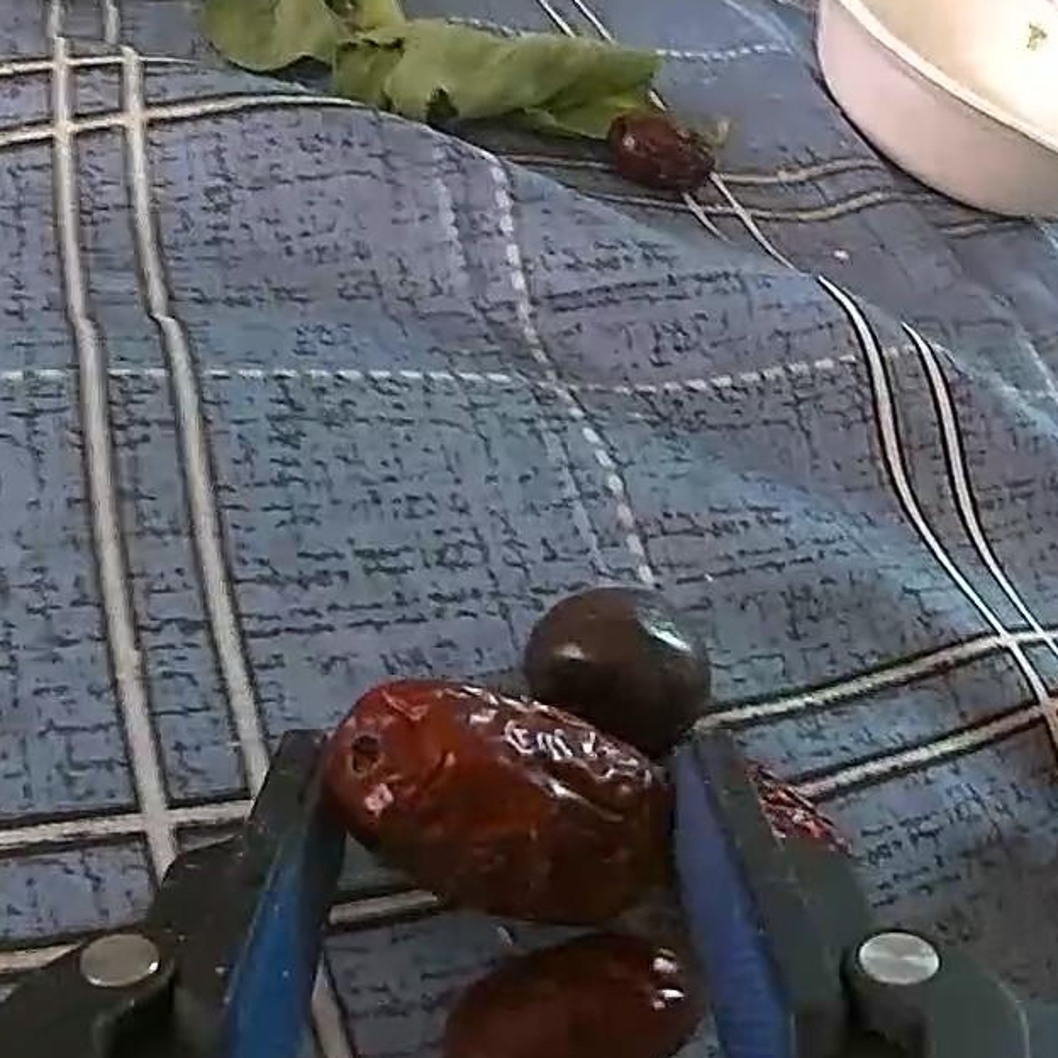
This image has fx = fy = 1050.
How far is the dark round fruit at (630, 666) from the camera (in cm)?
14.4
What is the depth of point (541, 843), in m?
0.11
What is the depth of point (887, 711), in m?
0.17
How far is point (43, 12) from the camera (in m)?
0.23
